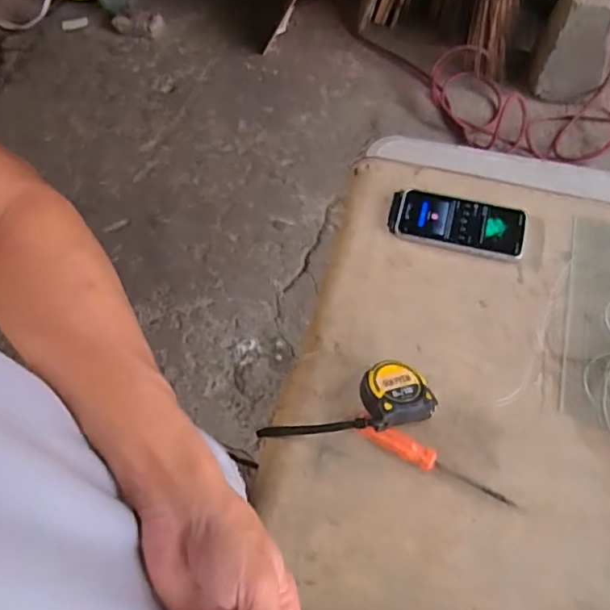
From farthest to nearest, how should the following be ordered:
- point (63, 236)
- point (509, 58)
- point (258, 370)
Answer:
point (509, 58) → point (258, 370) → point (63, 236)

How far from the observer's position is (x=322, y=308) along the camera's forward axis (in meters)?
0.673

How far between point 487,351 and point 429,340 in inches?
2.63

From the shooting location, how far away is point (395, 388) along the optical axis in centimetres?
58.4

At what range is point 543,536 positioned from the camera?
0.552 meters

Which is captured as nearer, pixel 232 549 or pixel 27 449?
pixel 27 449

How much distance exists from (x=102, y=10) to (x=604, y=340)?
231.8cm

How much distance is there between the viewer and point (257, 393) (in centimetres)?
142.8

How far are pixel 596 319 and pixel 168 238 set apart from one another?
1.343 m

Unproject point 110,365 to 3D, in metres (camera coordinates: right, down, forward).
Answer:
(-0.113, 0.035, 0.327)

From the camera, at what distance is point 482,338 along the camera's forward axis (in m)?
0.656

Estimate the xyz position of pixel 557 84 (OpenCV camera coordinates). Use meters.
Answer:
(0.811, -0.710, 1.811)

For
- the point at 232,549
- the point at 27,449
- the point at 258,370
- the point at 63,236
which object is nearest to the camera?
the point at 27,449

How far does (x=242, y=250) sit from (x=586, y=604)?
4.351ft

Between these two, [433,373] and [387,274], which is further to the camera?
[387,274]

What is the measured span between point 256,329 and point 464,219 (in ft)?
2.985

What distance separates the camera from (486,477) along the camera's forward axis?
0.578 m

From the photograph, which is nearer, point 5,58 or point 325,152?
point 325,152

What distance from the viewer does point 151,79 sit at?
206.8 centimetres

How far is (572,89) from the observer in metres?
1.800

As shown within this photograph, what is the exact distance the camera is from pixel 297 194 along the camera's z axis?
173.2cm

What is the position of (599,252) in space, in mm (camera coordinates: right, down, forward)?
(365, -64, 694)

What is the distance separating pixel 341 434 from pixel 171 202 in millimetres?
1355
